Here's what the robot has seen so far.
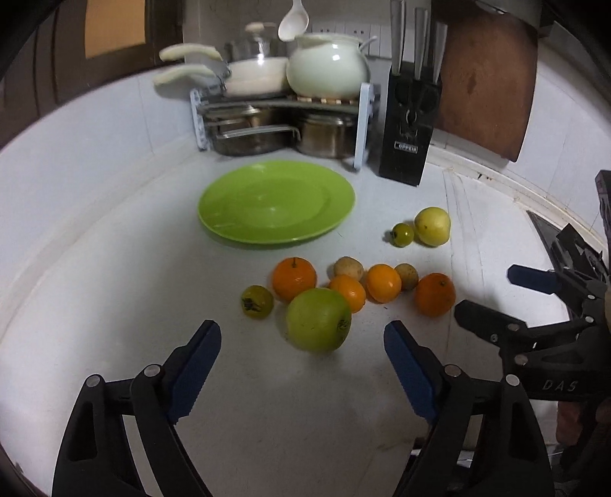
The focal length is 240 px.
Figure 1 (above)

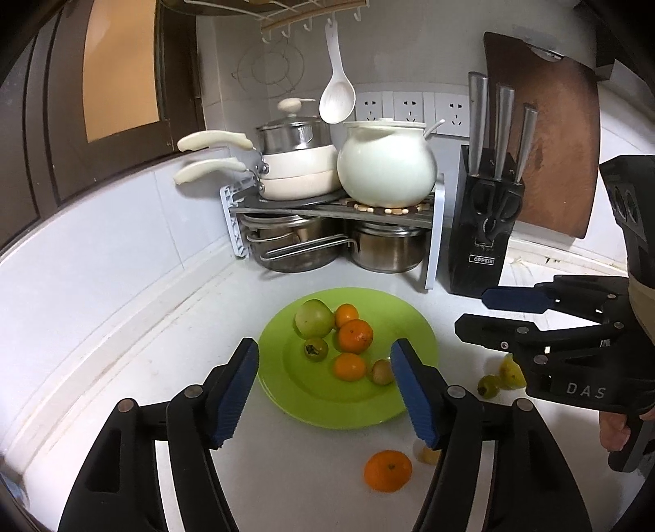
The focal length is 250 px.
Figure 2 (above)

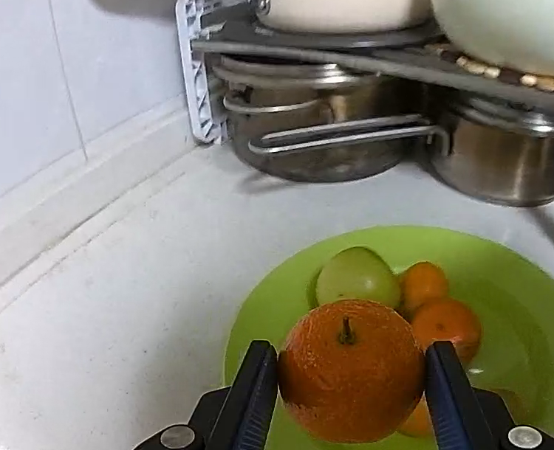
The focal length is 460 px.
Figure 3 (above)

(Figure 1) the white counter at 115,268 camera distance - 9.6 inches
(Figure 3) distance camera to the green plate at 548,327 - 9.5 inches
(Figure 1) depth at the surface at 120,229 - 12.0 inches
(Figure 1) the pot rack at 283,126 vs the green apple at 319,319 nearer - the green apple
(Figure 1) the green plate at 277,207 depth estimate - 12.6 inches
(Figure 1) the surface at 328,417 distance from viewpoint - 5.7 inches
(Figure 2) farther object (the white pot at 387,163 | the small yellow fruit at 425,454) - the white pot
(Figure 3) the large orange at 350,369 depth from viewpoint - 4.1 inches
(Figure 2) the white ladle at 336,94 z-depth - 14.2 inches
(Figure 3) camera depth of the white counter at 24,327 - 12.1 inches
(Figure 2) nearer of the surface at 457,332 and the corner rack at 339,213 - the surface at 457,332
